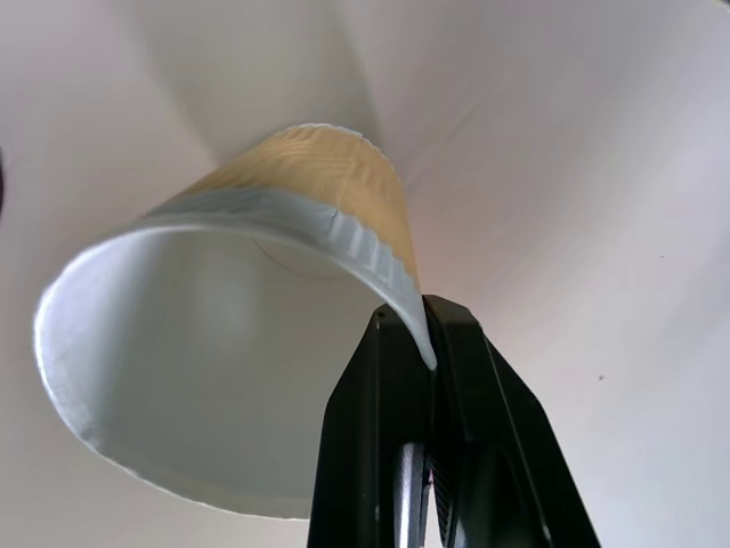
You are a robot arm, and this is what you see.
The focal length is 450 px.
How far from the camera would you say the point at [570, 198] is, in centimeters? 17.1 centimeters
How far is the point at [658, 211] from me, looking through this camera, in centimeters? 17.5 centimeters
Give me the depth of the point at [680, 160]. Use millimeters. 168 millimeters
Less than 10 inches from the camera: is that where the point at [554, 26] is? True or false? true
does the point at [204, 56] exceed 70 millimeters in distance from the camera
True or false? true
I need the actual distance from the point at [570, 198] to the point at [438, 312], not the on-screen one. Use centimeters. 12.1 centimeters
